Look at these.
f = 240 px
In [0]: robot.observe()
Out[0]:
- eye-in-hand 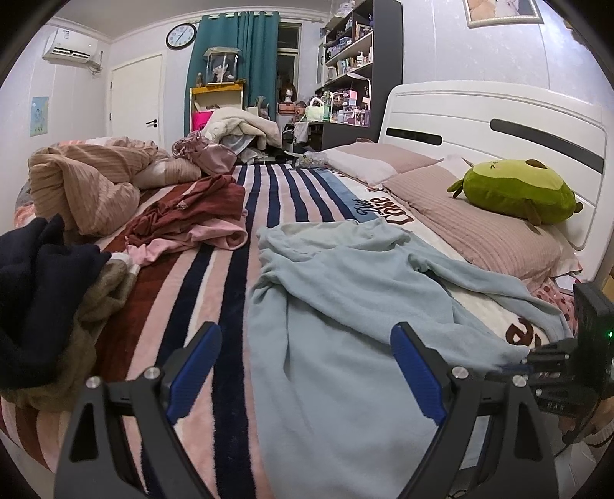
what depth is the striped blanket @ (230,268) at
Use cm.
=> 38.0cm
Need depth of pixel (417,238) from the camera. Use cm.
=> 50.1cm
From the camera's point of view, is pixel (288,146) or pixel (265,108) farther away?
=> Pixel (265,108)
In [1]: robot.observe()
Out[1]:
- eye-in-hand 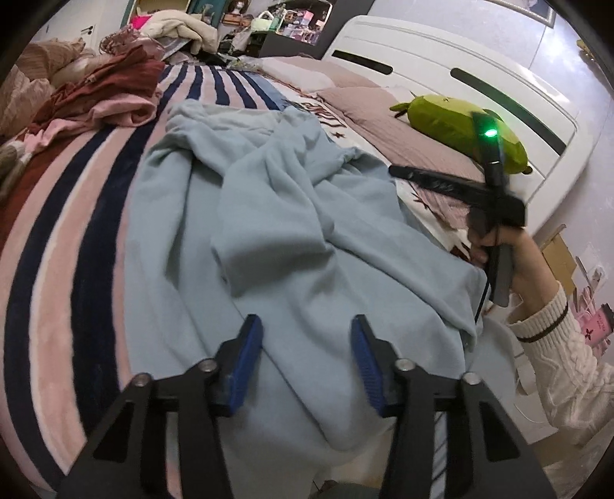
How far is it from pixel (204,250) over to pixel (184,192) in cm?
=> 6.1cm
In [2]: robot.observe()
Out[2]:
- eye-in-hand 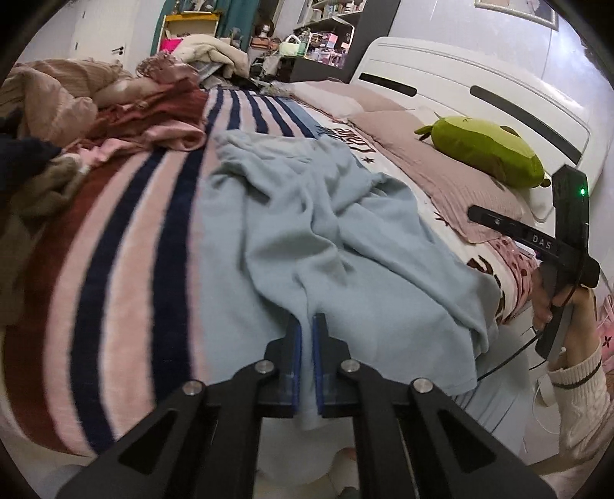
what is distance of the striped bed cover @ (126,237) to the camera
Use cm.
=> 17.7cm
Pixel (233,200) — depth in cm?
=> 23.3cm
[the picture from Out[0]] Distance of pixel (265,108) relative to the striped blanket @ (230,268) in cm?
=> 272.7cm
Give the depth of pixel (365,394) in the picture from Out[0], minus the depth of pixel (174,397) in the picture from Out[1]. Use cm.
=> 13.4cm
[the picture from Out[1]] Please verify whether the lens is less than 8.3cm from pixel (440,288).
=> No
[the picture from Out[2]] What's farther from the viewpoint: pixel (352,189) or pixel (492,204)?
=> Pixel (492,204)
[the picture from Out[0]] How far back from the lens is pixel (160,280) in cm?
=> 32.7cm
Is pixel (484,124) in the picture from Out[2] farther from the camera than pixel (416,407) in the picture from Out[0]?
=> Yes
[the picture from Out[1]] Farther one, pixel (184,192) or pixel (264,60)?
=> Pixel (264,60)
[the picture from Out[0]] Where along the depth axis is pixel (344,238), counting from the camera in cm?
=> 46.1cm
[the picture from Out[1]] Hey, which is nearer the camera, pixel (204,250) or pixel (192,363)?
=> Pixel (192,363)
